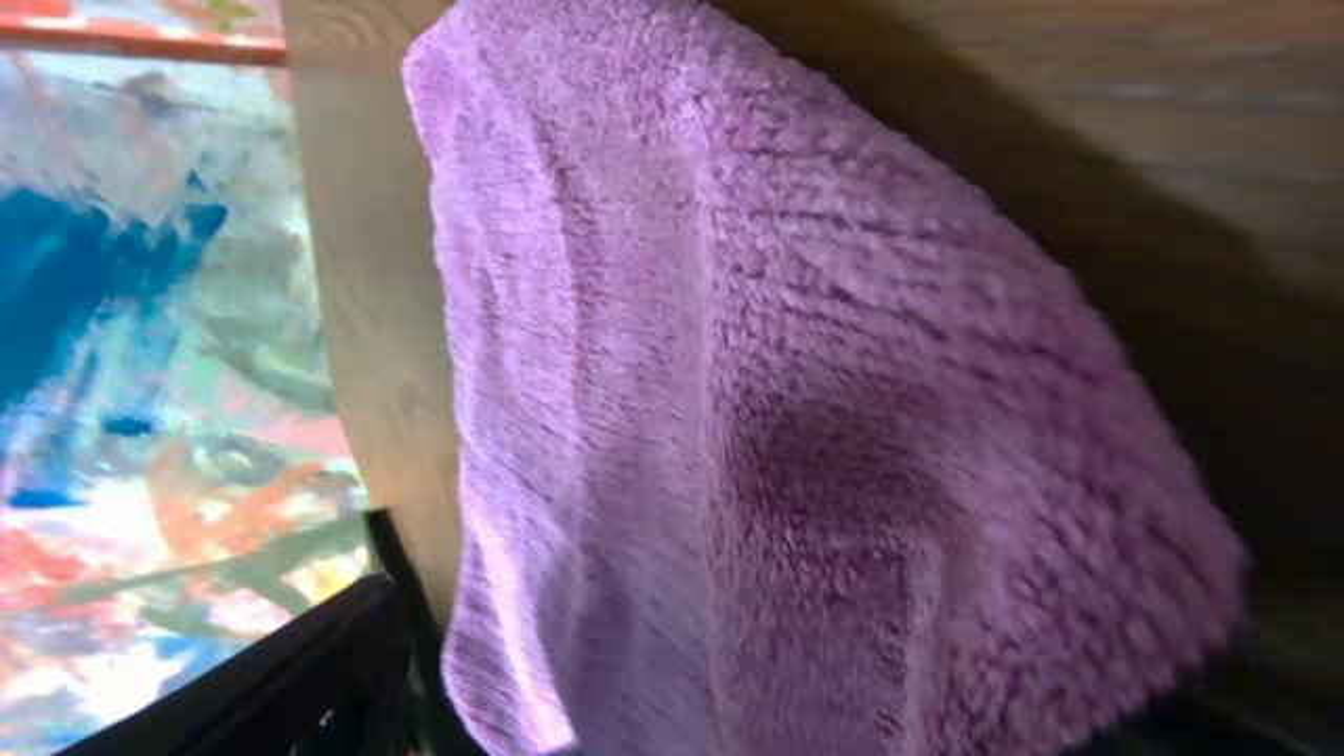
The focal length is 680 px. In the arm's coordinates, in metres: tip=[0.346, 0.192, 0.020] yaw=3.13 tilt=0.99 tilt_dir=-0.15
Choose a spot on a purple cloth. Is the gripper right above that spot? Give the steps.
Purple cloth: pixel (851, 538)
Going straight down, the gripper lands at: (795, 569)
Gap right in the picture ≈ 0.009 m
Gap up in the picture ≈ 0.009 m
Picture right, in the arm's axes = (cos(yaw), sin(yaw)) = (cos(3.13), sin(3.13)) = (-1.000, 0.012)
Picture up, in the arm's axes = (-sin(yaw), cos(yaw)) = (-0.012, -1.000)
Move = gap right × picture right + gap up × picture up = 0.009 × (-1.000, 0.012) + 0.009 × (-0.012, -1.000) = (-0.009, -0.009) m
New position = tip + move = (0.346, 0.192) + (-0.009, -0.009) = (0.337, 0.183) m
Length of the move = √((-0.009)² + (-0.009)²) = 0.013 m
Lined up (within 0.02 m)? 0.013 < 0.02, so yes
